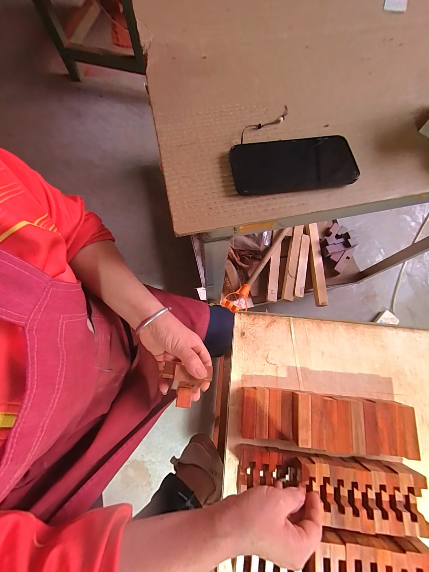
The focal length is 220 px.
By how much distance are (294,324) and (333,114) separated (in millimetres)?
365

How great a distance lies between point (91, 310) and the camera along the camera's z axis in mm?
366

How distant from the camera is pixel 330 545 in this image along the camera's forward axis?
32.5 centimetres

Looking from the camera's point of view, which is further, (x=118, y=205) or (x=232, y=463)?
(x=118, y=205)

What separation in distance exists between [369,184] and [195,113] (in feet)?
0.89

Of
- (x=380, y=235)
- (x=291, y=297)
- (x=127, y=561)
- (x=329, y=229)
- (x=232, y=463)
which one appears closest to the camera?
(x=127, y=561)

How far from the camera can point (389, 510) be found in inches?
13.41

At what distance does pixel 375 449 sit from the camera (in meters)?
0.36

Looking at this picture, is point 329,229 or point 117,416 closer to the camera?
point 117,416

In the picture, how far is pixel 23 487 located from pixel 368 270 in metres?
1.13

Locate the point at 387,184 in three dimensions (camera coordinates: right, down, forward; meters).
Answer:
(0.238, -0.140, 0.300)

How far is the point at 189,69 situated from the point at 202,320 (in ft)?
1.57

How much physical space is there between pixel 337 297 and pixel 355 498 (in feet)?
2.75

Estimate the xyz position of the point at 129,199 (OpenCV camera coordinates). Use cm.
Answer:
(-46.6, -47.6, 119.4)

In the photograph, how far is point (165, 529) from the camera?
0.26 meters

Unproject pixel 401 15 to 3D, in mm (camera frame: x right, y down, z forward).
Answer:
(363, -524, 422)

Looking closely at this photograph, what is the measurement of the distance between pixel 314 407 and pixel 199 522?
0.23 metres

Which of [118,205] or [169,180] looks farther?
[118,205]

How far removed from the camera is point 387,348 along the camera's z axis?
1.469ft

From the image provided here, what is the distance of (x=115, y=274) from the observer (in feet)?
1.17

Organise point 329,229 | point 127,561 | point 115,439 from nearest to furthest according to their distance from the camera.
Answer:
point 127,561 < point 115,439 < point 329,229

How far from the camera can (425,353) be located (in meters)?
0.45

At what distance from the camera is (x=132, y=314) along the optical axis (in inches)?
14.18
